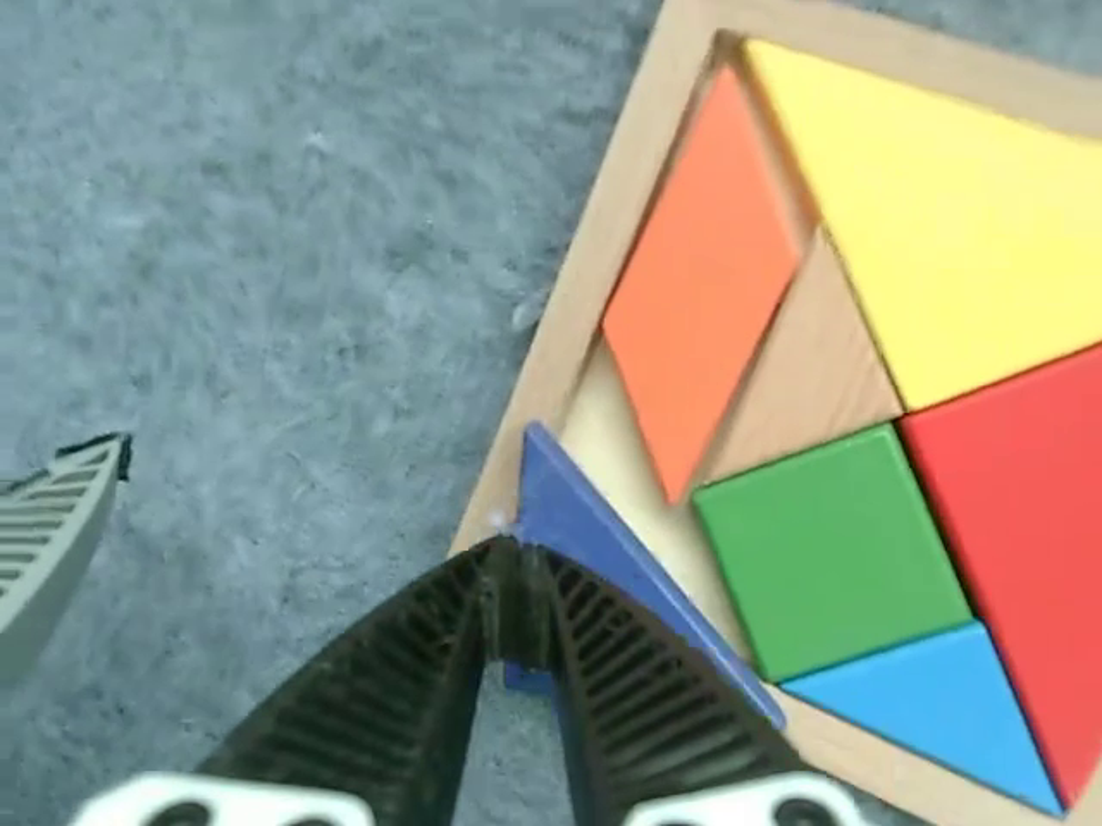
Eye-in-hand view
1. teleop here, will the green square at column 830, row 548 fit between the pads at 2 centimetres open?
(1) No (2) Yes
1
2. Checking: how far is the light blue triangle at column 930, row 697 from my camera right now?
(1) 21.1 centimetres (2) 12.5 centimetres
2
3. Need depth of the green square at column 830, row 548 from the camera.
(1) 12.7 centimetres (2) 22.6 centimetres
1
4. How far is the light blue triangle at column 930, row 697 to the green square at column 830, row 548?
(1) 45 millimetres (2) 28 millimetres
2
